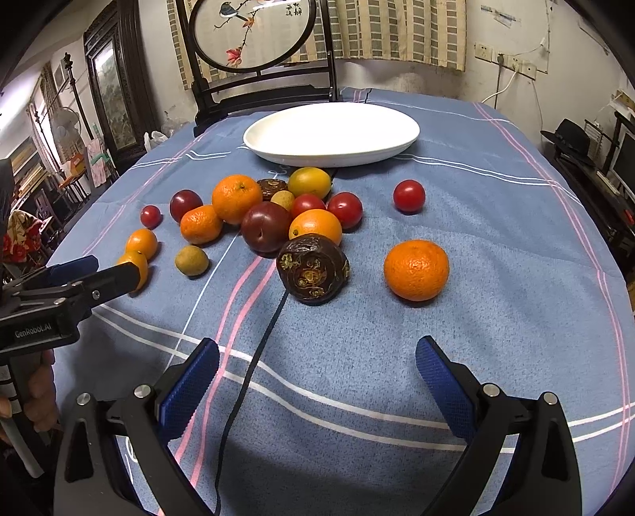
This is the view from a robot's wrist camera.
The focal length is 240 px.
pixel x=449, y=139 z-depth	13 in
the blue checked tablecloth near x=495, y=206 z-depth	8 in
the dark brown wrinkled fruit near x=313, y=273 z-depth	6 in
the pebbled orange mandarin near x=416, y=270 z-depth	5 in
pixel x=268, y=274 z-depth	7 in
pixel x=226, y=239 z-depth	9 in
